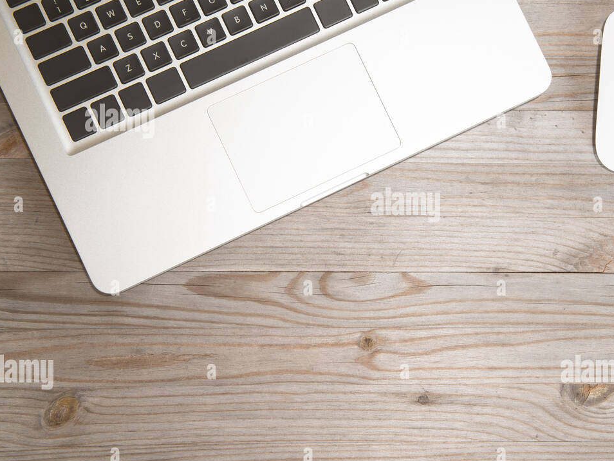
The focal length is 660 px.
The true length of the black key at 250,48, not its pixel size, is 9.1 centimeters.
The true length of the shift key at 83,88, not its pixel size, is 4.1 centimeters.
Relative to the camera, the shift key at 83,88 sits at a depth of 41.8 centimeters.
